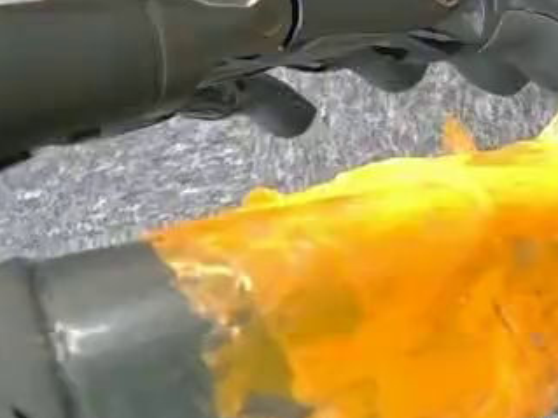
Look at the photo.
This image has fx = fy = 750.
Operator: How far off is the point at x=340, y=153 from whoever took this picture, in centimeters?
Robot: About 78.1 centimeters from the camera.
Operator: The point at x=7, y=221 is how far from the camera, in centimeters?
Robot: 105.8 centimeters or so.
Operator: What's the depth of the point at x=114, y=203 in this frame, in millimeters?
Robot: It's about 955 millimeters away.
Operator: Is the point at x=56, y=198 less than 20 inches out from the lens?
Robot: Nope
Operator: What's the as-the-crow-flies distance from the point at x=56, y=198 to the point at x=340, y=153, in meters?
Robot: Approximately 0.411 meters.
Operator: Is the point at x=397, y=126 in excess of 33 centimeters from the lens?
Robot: Yep
